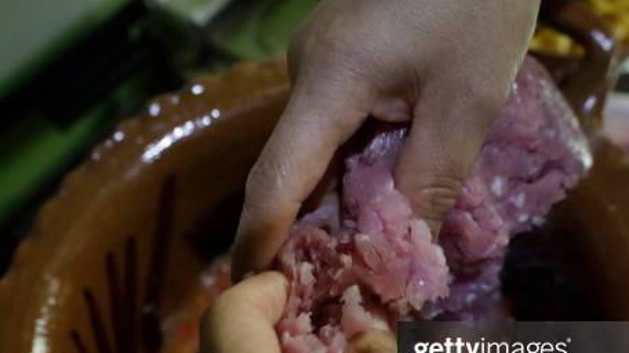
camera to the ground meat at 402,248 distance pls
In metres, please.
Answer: 0.362
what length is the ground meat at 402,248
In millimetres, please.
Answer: 130
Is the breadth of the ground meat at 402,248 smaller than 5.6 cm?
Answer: Nope
